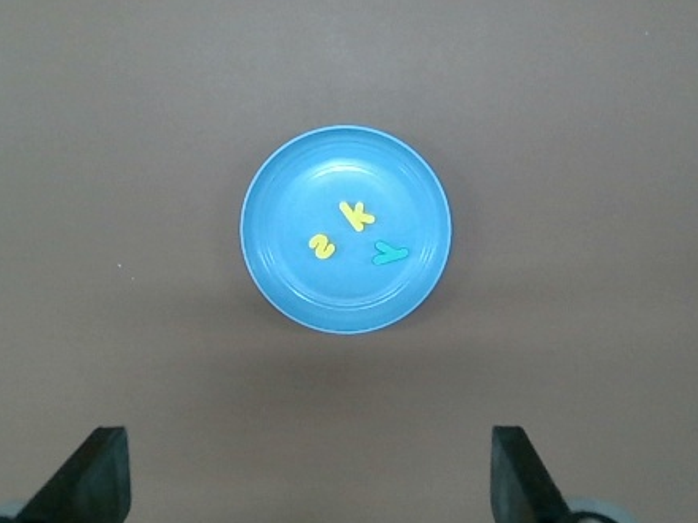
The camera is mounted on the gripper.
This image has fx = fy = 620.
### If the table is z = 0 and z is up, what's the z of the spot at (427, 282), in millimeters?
Roughly 22 mm.

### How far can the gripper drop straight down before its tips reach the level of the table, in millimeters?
Roughly 439 mm.

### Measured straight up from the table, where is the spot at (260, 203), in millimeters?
Roughly 17 mm.

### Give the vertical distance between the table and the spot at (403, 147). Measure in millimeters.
Roughly 27 mm.

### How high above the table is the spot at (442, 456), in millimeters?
Roughly 0 mm.

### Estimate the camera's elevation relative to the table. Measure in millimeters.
Roughly 597 mm.

